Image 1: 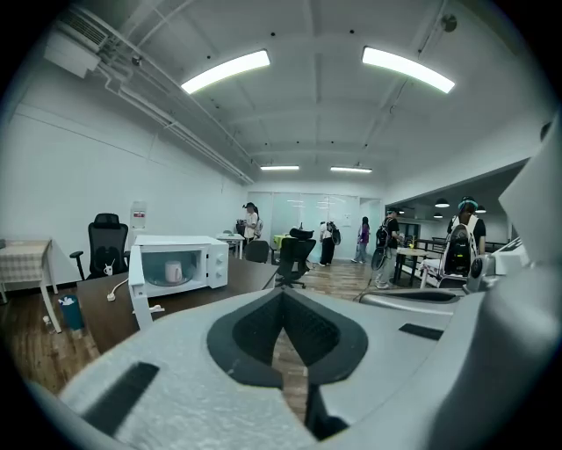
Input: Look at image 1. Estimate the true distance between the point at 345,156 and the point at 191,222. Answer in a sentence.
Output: Measured point to point, the point at 345,156 and the point at 191,222 are 506 cm apart.
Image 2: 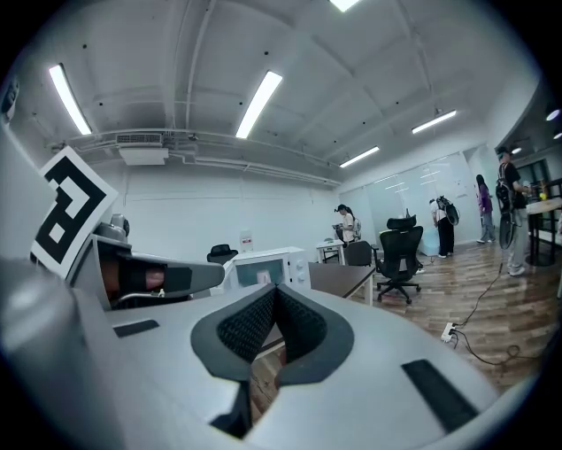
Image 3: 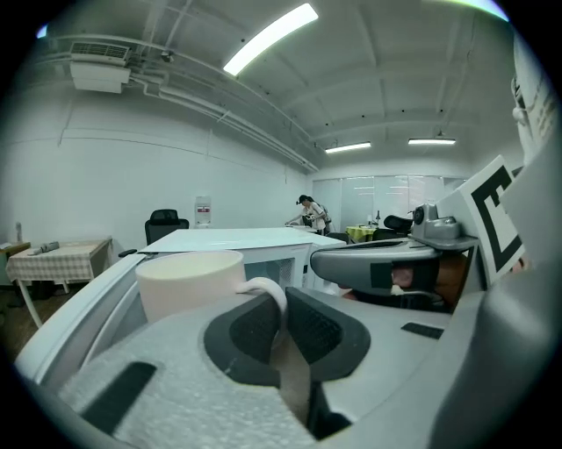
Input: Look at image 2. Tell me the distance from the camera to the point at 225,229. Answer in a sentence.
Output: Relative to the camera, the point at 225,229 sits at a depth of 277 cm.
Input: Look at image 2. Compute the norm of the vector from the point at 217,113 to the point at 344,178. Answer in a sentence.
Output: A string stretched from the point at 217,113 to the point at 344,178 would measure 449 cm.
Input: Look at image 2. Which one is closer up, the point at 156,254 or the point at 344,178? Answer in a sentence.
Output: For the point at 156,254 versus the point at 344,178, closer to the camera is the point at 156,254.
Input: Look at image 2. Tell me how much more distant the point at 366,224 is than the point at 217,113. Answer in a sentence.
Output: The depth of the point at 366,224 minus the depth of the point at 217,113 comes out to 215 cm.
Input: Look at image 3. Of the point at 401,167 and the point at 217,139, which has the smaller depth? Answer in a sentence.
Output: In the depth comparison of the point at 401,167 and the point at 217,139, the closer one is the point at 217,139.
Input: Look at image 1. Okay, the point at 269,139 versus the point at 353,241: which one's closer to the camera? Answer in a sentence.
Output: Of the two, the point at 269,139 and the point at 353,241, the one nearest the camera is the point at 269,139.
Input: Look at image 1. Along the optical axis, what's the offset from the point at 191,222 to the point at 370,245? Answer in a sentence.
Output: The depth gap between the point at 191,222 and the farther point at 370,245 is 158 cm.
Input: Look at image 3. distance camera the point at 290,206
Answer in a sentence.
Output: The camera sees the point at 290,206 at a depth of 411 cm.
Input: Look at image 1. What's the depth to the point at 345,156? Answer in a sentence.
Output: The point at 345,156 is at a depth of 404 cm.
